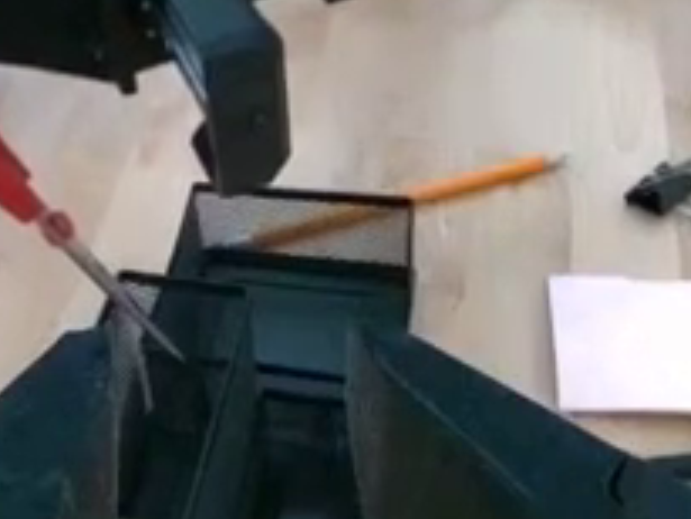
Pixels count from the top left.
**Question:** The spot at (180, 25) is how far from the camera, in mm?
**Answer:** about 255 mm

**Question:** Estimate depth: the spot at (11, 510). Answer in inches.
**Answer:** about 2.6 in

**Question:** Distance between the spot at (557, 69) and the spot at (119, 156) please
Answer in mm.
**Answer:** about 253 mm

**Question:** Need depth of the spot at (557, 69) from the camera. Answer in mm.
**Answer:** about 647 mm

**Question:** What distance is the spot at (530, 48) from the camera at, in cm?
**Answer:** about 66.0 cm

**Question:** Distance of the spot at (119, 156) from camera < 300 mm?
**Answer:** no

